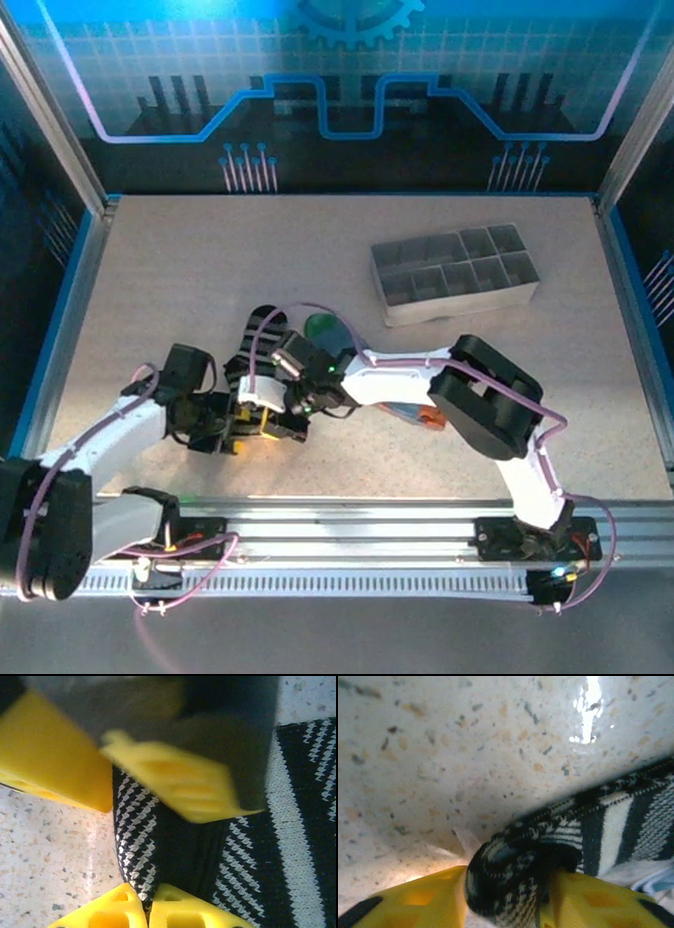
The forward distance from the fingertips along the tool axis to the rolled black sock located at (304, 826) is 2 centimetres.
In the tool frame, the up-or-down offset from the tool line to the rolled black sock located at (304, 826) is 2 centimetres up.
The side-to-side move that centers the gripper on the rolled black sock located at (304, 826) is 6 centimetres to the right.
